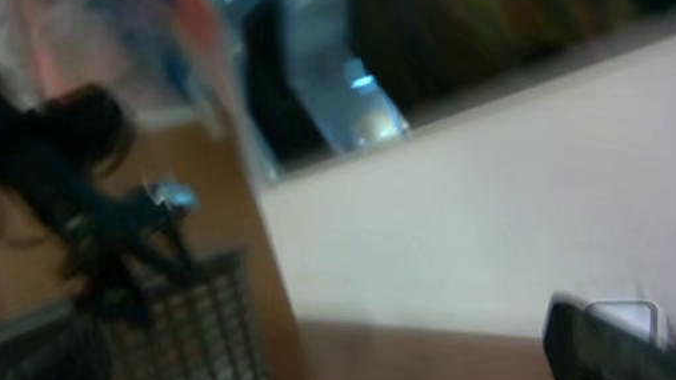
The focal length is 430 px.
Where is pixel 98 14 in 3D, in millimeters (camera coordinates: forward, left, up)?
(928, 536, 393)

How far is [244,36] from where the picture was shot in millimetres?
1030

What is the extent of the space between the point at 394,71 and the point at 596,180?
0.371m

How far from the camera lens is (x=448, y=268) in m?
0.785

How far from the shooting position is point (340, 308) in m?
1.017

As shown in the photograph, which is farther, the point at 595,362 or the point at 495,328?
the point at 495,328

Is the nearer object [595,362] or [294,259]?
[595,362]

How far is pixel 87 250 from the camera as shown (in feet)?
1.171

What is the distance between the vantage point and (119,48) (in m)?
0.955

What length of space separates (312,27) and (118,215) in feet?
2.185

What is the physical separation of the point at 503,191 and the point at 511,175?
0.029 metres

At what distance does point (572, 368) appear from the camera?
0.086 m

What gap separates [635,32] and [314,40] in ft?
1.838

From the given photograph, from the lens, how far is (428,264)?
0.812 meters

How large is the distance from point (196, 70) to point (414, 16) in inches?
23.01

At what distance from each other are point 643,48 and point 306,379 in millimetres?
643

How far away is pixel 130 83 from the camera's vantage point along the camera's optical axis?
3.174ft

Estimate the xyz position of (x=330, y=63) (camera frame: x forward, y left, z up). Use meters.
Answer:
(0.885, 0.018, 0.260)

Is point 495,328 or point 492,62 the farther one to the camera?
point 495,328

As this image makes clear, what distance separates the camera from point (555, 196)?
2.061ft

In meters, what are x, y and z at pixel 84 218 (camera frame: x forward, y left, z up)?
(0.335, 0.203, -0.022)

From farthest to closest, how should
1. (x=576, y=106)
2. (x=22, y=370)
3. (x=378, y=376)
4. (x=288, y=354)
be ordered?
(x=288, y=354) > (x=378, y=376) > (x=576, y=106) > (x=22, y=370)

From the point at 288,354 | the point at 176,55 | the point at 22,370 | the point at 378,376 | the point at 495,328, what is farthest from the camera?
the point at 176,55
